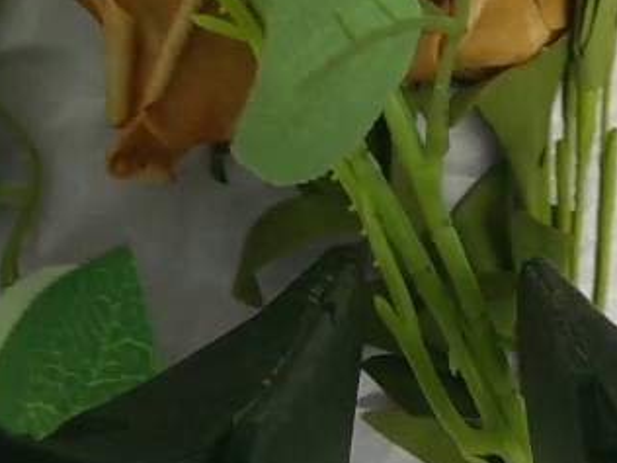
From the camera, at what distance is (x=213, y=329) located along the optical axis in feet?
0.57

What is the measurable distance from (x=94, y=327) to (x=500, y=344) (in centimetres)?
7.0

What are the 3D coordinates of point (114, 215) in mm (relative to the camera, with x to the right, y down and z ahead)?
(-36, -3, 170)

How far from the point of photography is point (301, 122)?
102 mm

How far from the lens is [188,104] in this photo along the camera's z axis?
13.1 centimetres

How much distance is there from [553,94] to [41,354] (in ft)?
0.30

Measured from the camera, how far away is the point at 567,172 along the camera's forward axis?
0.500ft

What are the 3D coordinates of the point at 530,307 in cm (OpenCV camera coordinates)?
(3.2, 1.1, 11.8)

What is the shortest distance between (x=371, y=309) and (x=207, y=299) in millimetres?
36

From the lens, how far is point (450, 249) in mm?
143

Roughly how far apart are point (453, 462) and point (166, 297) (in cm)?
6.6

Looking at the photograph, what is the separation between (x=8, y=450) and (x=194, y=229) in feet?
0.43

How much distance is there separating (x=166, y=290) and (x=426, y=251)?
0.180 feet

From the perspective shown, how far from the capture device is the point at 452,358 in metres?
0.15

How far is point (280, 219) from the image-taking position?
15.2cm

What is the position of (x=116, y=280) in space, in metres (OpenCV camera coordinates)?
(-0.027, 0.007, 0.129)

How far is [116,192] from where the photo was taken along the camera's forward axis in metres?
0.17

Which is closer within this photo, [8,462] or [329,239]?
[8,462]

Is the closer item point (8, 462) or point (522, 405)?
point (8, 462)

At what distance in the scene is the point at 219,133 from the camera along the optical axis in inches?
5.36
